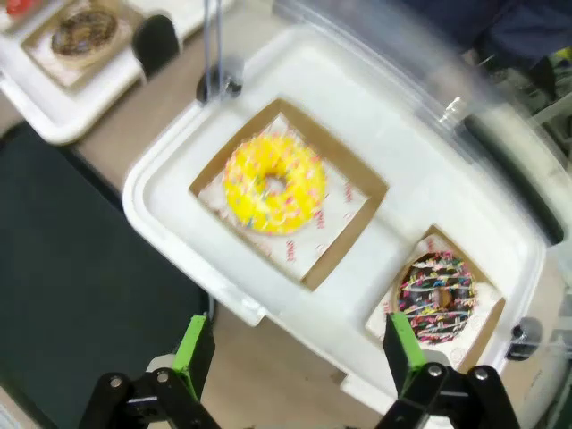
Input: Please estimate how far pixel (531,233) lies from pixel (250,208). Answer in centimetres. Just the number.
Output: 38
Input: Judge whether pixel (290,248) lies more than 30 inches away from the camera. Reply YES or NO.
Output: NO
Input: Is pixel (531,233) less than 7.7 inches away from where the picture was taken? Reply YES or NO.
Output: NO
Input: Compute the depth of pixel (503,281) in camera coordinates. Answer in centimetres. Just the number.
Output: 34
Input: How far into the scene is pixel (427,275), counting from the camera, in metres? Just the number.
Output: 0.28
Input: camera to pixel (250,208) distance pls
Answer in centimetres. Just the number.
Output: 27
